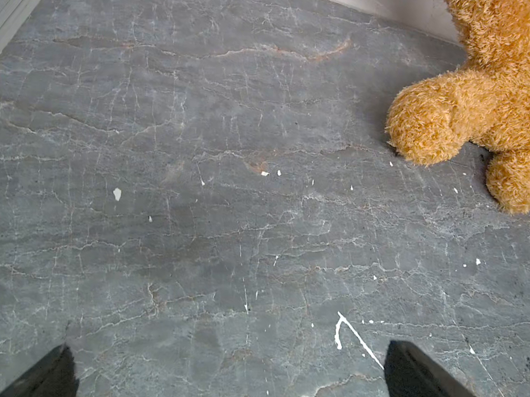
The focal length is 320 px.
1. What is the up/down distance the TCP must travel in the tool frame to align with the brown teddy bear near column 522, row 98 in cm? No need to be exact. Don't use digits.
two centimetres up
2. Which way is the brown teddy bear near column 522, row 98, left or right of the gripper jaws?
right
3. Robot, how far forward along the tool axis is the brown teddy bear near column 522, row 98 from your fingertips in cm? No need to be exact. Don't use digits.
twenty-four centimetres
